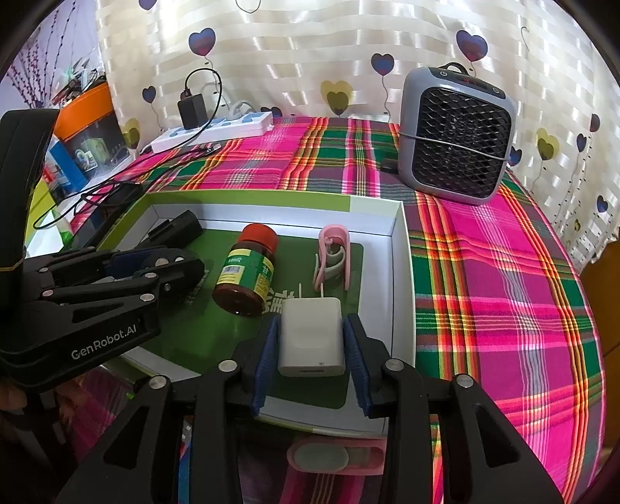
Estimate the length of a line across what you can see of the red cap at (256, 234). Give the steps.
True size ≈ 2.5 cm
Edge pixels: (242, 229), (277, 242)
Size in the image = √((277 - 242)² + (242 - 229)²) = 37 px
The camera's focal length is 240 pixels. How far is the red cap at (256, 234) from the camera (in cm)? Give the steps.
Distance = focal length · true size / size in the image = 240 · 2.5 / 37 = 16.2 cm
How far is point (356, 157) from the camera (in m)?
0.28
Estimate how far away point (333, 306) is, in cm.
12.1
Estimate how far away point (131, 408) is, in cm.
4.8
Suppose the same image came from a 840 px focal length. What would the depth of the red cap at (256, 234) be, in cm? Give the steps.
Distance = focal length · true size / size in the image = 840 · 2.5 / 37 = 56.8 cm
